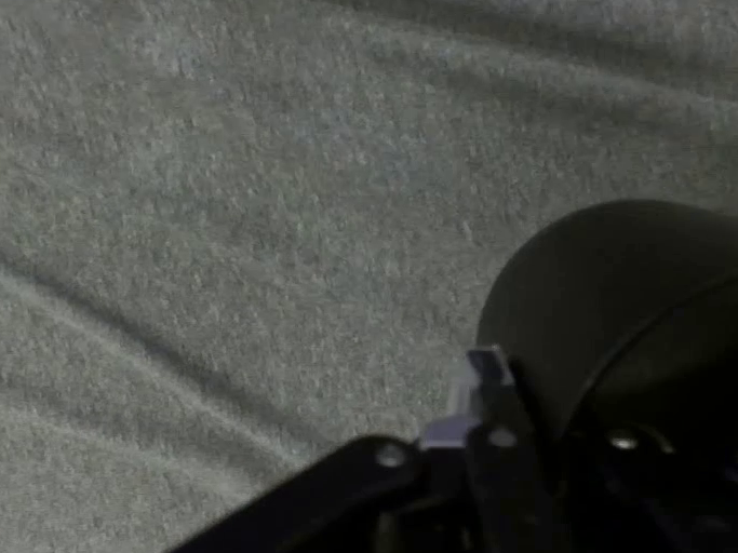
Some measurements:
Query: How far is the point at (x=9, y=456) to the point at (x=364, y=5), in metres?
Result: 0.273 metres
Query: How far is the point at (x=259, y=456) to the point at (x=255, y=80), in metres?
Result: 0.170 metres
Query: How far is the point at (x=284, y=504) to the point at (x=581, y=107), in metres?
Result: 0.254 metres
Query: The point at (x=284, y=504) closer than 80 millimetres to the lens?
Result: Nope
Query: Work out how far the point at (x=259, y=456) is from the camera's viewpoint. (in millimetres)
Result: 370 millimetres
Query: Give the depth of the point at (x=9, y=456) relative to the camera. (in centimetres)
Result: 39.1 centimetres
